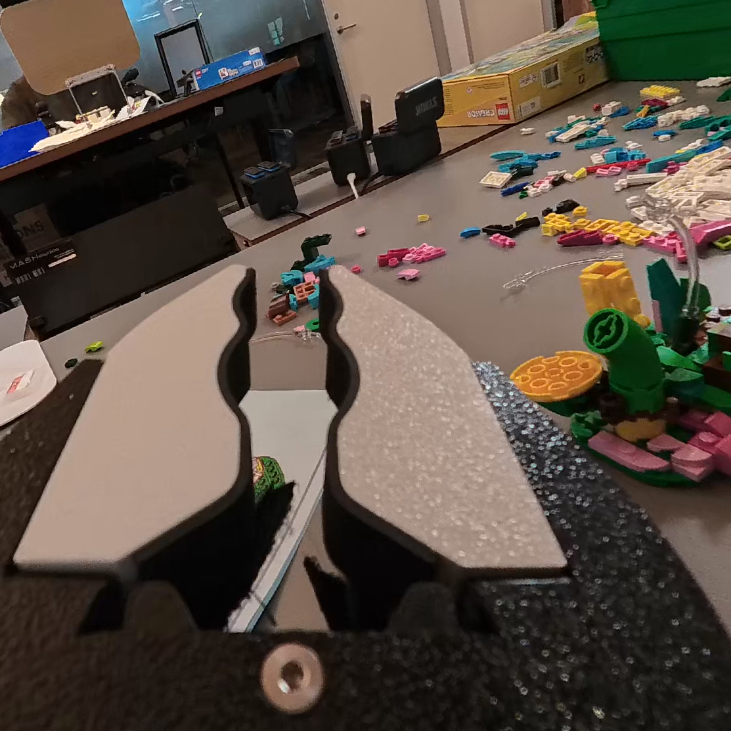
### Between the spot at pixel (140,555) and the spot at pixel (270,195), which is nearer the lens?
The spot at pixel (140,555).

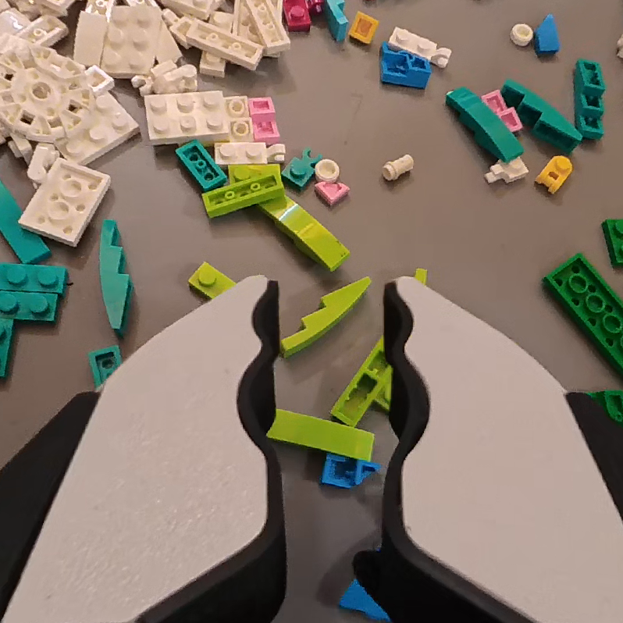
### Between the spot at pixel (72,119) and the spot at pixel (61,440), which is nearer the lens?
The spot at pixel (61,440).

